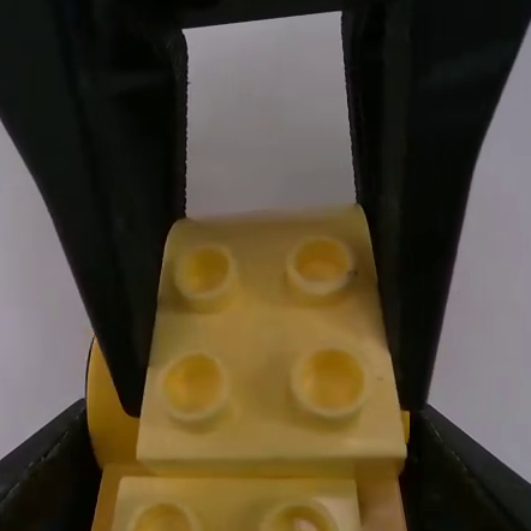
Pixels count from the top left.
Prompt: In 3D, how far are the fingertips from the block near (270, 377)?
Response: roughly 1.6 in

